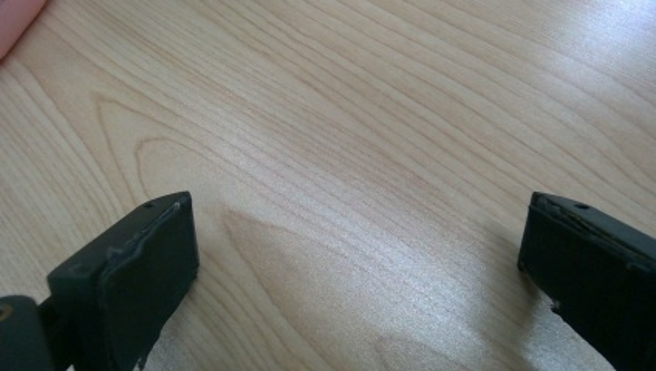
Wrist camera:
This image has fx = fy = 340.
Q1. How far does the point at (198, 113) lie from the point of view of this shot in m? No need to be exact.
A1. 0.12

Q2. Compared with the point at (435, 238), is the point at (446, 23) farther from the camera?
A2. yes

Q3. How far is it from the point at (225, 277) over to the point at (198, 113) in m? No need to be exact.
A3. 0.06

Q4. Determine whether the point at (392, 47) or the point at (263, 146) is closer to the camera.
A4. point at (263, 146)

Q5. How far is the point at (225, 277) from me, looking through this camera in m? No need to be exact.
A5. 0.10

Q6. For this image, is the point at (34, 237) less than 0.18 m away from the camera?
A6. yes

